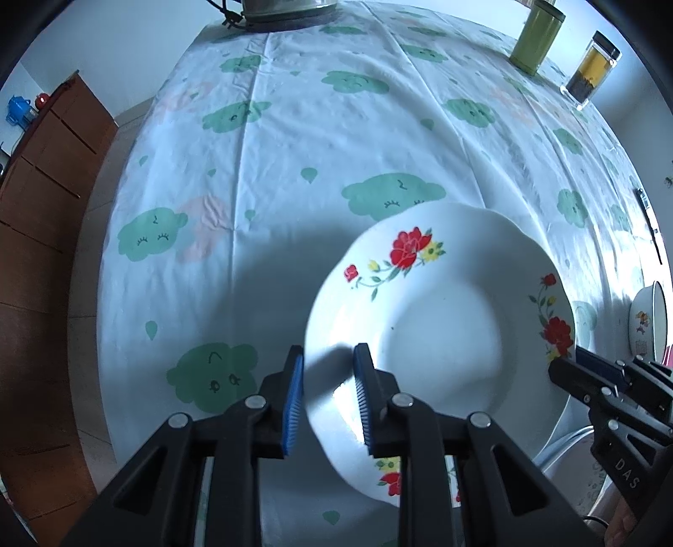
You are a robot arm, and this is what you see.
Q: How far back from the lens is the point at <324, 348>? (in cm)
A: 12 centimetres
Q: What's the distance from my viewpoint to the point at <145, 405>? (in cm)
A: 13 centimetres
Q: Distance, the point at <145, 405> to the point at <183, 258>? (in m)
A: 0.11 metres
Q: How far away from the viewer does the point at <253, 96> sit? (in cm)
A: 19 centimetres
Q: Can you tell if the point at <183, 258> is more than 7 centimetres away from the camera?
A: Yes
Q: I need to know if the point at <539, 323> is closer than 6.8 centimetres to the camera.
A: No
